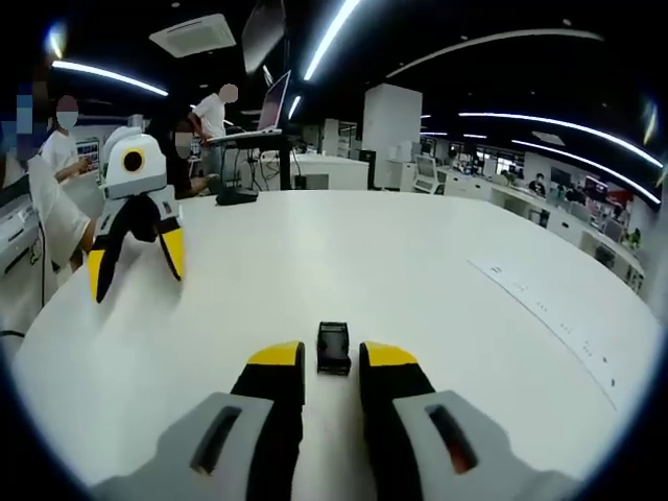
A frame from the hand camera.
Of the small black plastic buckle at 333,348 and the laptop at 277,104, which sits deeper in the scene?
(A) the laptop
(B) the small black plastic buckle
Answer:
(A) the laptop
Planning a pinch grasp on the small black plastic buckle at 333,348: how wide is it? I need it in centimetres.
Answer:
1.9 centimetres.
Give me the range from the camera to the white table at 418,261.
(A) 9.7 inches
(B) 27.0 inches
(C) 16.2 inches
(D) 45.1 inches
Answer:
(A) 9.7 inches
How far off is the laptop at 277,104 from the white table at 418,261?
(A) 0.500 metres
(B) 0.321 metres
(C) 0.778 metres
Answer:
(C) 0.778 metres
